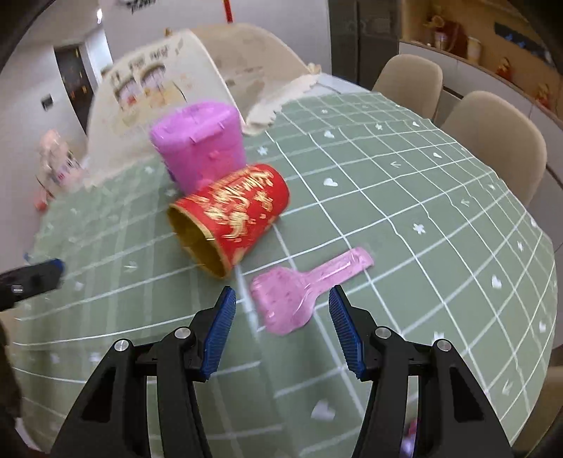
**Question:** which one closer to camera, the pink toy dustpan @ (299, 292) or the spot at pixel (164, 230)?
**Answer:** the pink toy dustpan @ (299, 292)

**Question:** In terms of distance from the camera, does the spot at pixel (335, 76) exceed the spot at pixel (271, 367)? Write 1 for yes and 0 for no.
**Answer:** 1

**Question:** Looking at this photo, would you say the spot at pixel (293, 147) is nearer to the camera than the spot at pixel (172, 152)? Write 1 for yes and 0 for no.
**Answer:** 0

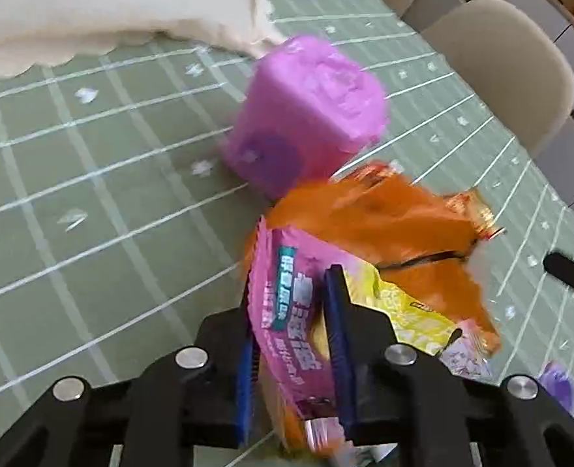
**Question:** which one closer to camera, the pink toy box @ (307, 115) or the spot at pixel (531, 171)?
**Answer:** the pink toy box @ (307, 115)

**Question:** In terms of distance from the camera, does the spot at pixel (467, 9) exceed the spot at pixel (121, 10)? Write 1 for yes and 0 for no.
**Answer:** 1

**Question:** Looking at this photo, would you say the spot at pixel (214, 21) is nearer to the camera than the spot at pixel (100, 278)? Write 1 for yes and 0 for no.
**Answer:** 0

